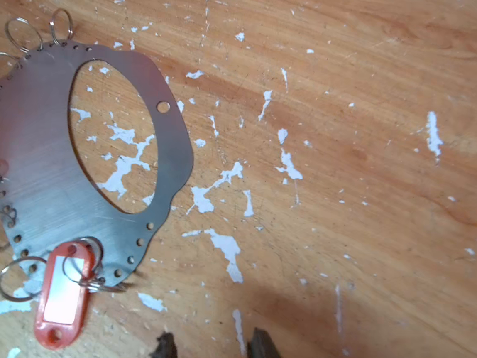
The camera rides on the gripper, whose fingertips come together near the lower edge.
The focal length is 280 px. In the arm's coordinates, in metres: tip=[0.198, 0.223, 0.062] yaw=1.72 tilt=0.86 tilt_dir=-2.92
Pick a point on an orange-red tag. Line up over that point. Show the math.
Orange-red tag: at (63, 300)
Where the gripper would land: (225, 336)
Error right in the image ≈ -0.084 m
Error up in the image ≈ 0.015 m
Image right, in the arm's axes = (cos(yaw), sin(yaw)) = (cos(1.72), sin(1.72)) = (-0.149, 0.989)
Image up, in the arm's axes = (-sin(yaw), cos(yaw)) = (-0.989, -0.149)
Move = error right × image right + error up × image up = -0.084 × (-0.149, 0.989) + 0.015 × (-0.989, -0.149) = (-0.002, -0.085) m
New position = tip + move = (0.198, 0.223) + (-0.002, -0.085) = (0.196, 0.138) m
Length of the move = √((-0.002)² + (-0.085)²) = 0.085 m
Lined up already (within 0.02 m)? 0.085 ≥ 0.02, so no
